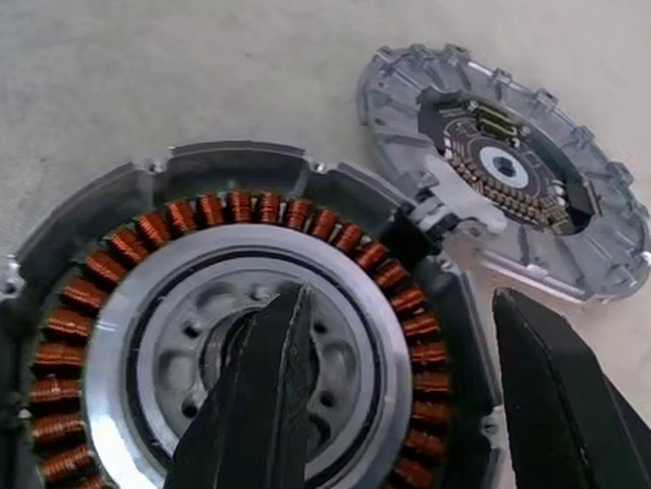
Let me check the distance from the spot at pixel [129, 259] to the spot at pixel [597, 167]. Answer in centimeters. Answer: 13.9
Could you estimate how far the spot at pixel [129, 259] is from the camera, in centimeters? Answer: 11.4
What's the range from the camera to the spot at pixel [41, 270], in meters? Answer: 0.108
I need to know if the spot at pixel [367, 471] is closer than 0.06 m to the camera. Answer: no
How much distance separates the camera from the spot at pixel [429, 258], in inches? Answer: 5.1
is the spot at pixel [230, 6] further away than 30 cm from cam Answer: no
